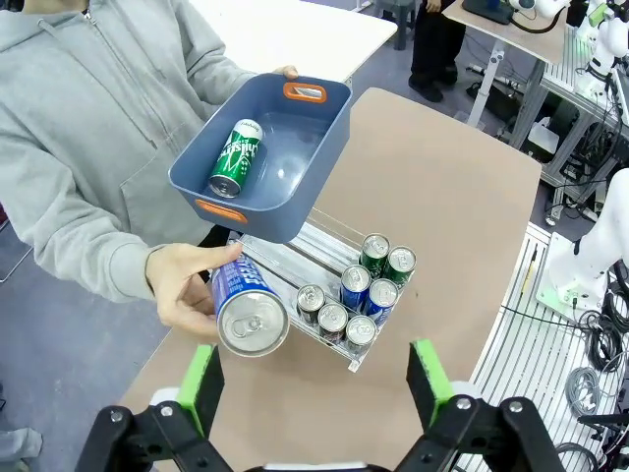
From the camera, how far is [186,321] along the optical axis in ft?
1.224

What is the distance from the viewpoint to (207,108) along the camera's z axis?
0.730m

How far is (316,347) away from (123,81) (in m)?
0.622

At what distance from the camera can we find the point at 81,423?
4.409 feet

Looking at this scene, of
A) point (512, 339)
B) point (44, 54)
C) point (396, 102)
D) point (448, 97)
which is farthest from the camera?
point (448, 97)

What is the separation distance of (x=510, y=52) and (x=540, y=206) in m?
1.814

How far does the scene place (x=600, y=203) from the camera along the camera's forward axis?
5.863ft

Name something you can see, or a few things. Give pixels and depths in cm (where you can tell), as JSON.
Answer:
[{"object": "held blue can", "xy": [251, 310]}, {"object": "bin", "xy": [324, 129]}, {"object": "green can", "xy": [237, 158], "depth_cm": 55.3}]

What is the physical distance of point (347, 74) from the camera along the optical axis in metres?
1.101

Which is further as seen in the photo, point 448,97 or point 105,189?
point 448,97

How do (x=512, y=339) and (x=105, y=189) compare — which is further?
(x=512, y=339)

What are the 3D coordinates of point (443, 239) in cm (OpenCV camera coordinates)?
(30.2, 0.2, 79.9)

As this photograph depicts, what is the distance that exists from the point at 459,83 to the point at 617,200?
7.349 feet

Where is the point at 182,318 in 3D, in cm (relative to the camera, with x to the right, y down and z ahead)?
(-15.0, 8.9, 37.1)

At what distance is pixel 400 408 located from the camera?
62.9cm

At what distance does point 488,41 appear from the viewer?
2.775 meters

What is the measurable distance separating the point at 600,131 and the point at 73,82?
2735 mm

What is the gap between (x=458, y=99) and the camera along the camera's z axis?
235.2 centimetres
